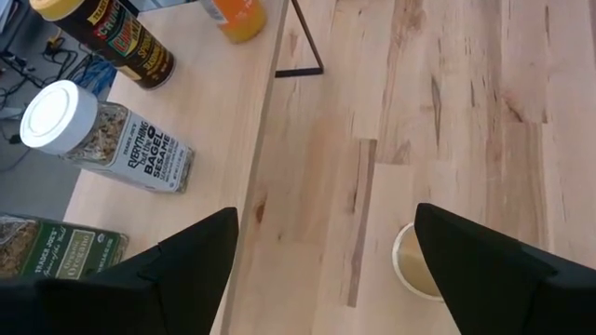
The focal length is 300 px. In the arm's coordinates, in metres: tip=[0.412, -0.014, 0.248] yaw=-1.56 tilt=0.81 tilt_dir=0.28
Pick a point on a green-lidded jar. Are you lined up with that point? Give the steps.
Green-lidded jar: pixel (52, 249)
Where the gripper would land if lowered straight down: (371, 278)
Offset right in the picture ≈ -0.198 m
Offset up in the picture ≈ 0.007 m
Picture right, in the arm's axes = (cos(yaw), sin(yaw)) = (cos(-1.56), sin(-1.56)) = (0.011, -1.000)
Picture up, in the arm's axes = (-sin(yaw), cos(yaw)) = (1.000, 0.011)
Move = offset right × picture right + offset up × picture up = -0.198 × (0.011, -1.000) + 0.007 × (1.000, 0.011) = (0.005, 0.198) m
New position = tip + move = (0.412, -0.014) + (0.005, 0.198) = (0.417, 0.184) m
Distance to move = √(0.005² + 0.198²) = 0.198 m
Lined up (within 0.02 m)? 0.198 ≥ 0.02, so no
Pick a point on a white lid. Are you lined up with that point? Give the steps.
White lid: pixel (60, 113)
Where the gripper would land if lowered straight down: (371, 278)
Offset right in the picture ≈ -0.150 m
Offset up in the picture ≈ 0.073 m
Picture right, in the arm's axes = (cos(yaw), sin(yaw)) = (cos(-1.56), sin(-1.56)) = (0.011, -1.000)
Picture up, in the arm's axes = (-sin(yaw), cos(yaw)) = (1.000, 0.011)
Move = offset right × picture right + offset up × picture up = -0.150 × (0.011, -1.000) + 0.073 × (1.000, 0.011) = (0.071, 0.151) m
New position = tip + move = (0.412, -0.014) + (0.071, 0.151) = (0.483, 0.137) m
Distance to move = √(0.071² + 0.151²) = 0.167 m
Lined up (within 0.02 m)? 0.167 ≥ 0.02, so no
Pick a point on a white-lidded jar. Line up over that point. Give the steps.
White-lidded jar: pixel (84, 129)
Where the gripper would land if lowered straight down: (371, 278)
Offset right in the picture ≈ -0.141 m
Offset up in the picture ≈ 0.066 m
Picture right, in the arm's axes = (cos(yaw), sin(yaw)) = (cos(-1.56), sin(-1.56)) = (0.011, -1.000)
Picture up, in the arm's axes = (-sin(yaw), cos(yaw)) = (1.000, 0.011)
Move = offset right × picture right + offset up × picture up = -0.141 × (0.011, -1.000) + 0.066 × (1.000, 0.011) = (0.064, 0.142) m
New position = tip + move = (0.412, -0.014) + (0.064, 0.142) = (0.476, 0.128) m
Distance to move = √(0.064² + 0.142²) = 0.156 m
Already lined up (within 0.02 m)? 0.156 ≥ 0.02, so no
